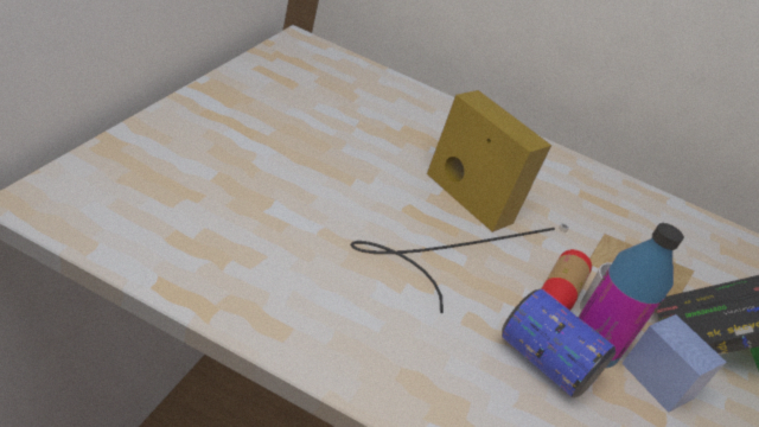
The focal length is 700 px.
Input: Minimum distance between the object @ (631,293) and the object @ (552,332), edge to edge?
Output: roughly 9 millimeters
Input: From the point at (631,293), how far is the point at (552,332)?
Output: roughly 97 millimeters
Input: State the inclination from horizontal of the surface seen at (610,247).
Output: roughly 76 degrees
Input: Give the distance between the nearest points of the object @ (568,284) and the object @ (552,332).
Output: roughly 5 millimeters
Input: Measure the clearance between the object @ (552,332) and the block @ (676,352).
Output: roughly 52 millimeters
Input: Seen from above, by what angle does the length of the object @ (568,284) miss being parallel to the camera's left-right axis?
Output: roughly 60 degrees
